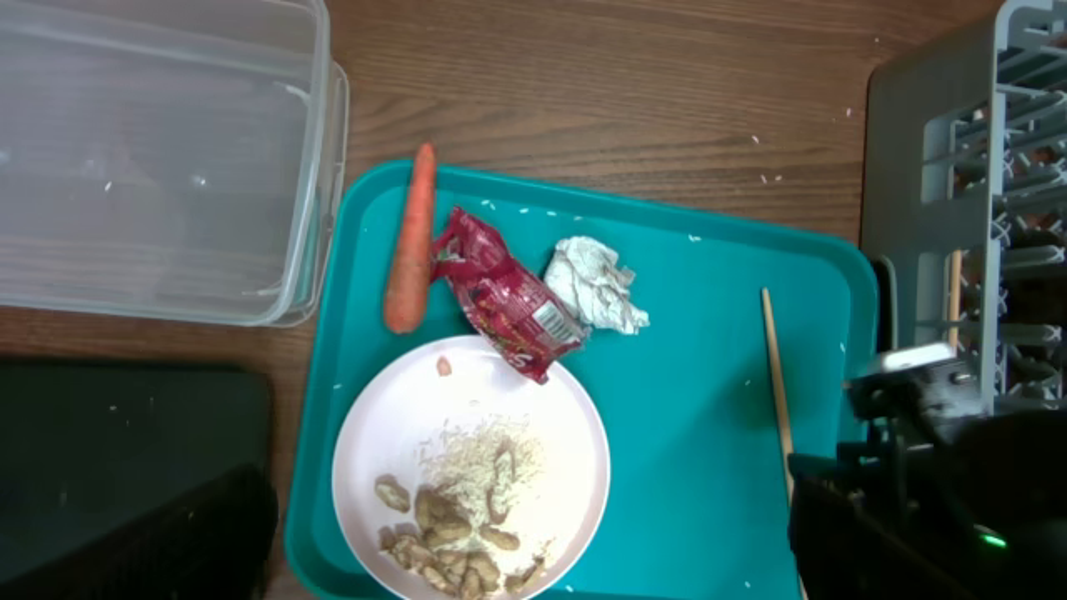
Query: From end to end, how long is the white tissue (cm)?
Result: Roughly 8.1 cm.
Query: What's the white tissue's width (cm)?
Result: Roughly 4.3 cm.
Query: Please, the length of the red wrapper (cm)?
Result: Roughly 11.5 cm.
